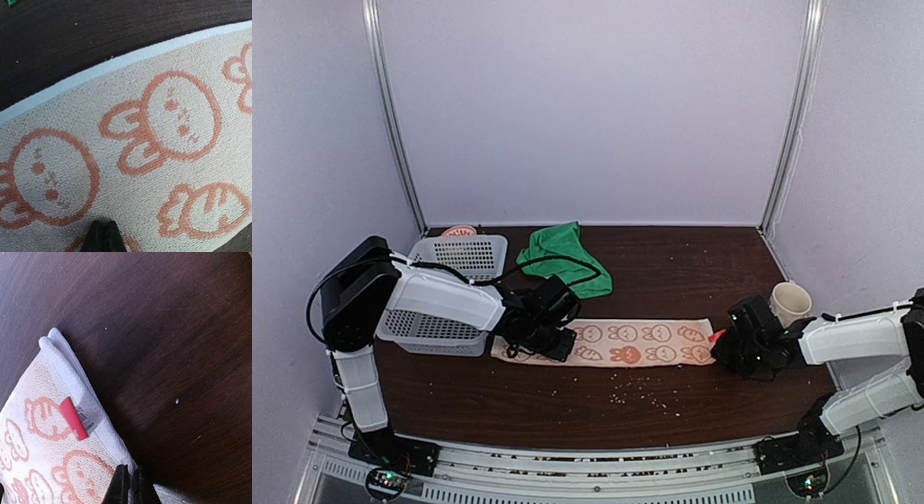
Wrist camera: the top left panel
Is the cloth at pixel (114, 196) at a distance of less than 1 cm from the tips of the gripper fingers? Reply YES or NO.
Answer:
NO
